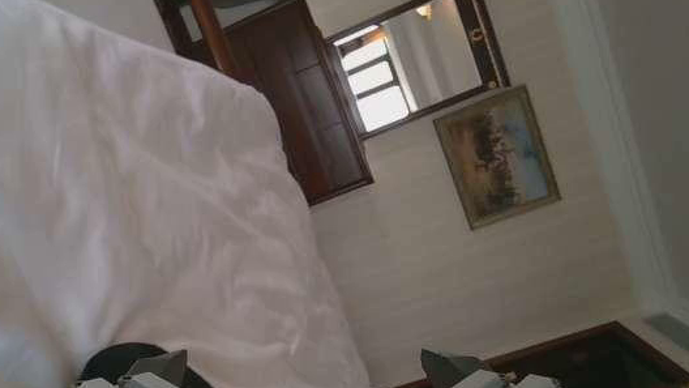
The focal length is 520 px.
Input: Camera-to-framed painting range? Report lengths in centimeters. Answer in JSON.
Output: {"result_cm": 329}
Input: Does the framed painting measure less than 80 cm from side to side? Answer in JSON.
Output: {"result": true}
